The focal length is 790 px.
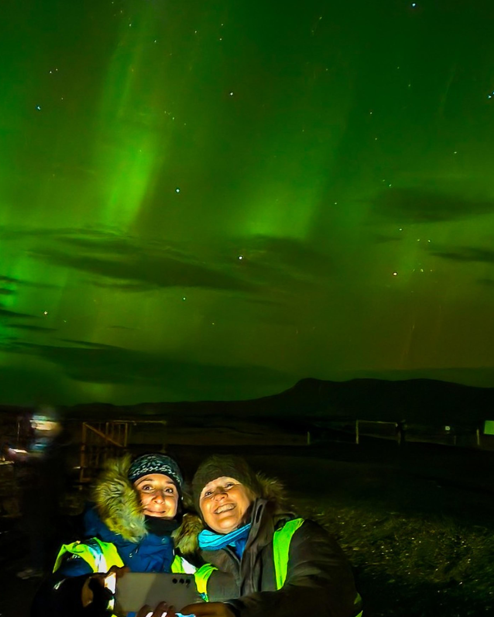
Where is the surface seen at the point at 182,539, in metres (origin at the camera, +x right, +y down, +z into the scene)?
(-0.26, 0.91, 3.09)

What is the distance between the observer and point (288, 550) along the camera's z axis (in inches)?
105

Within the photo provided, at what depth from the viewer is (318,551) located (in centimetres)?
259

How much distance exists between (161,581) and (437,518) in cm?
1289

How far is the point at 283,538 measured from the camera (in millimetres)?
2709

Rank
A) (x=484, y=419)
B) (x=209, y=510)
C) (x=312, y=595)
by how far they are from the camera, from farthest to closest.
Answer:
1. (x=484, y=419)
2. (x=209, y=510)
3. (x=312, y=595)

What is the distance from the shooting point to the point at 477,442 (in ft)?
94.6

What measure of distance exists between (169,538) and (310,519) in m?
0.67

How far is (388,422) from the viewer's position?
30.5 m

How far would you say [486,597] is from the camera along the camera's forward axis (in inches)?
355

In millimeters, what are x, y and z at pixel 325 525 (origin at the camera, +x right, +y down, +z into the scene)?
(1348, 3727, 13446)

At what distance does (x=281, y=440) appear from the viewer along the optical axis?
117 feet

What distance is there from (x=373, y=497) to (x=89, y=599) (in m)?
15.1

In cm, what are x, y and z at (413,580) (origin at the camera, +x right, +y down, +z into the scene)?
(206, 337, 967)

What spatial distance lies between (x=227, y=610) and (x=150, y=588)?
0.44 meters

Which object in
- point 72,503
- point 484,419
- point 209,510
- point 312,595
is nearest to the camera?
point 312,595

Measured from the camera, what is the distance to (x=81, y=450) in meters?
17.3

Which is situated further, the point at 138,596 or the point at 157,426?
the point at 157,426

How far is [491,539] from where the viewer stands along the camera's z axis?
12.8 metres

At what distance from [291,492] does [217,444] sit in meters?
16.1

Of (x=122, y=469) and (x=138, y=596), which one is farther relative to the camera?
(x=122, y=469)

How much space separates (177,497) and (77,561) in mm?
597

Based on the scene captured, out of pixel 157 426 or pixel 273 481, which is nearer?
pixel 273 481
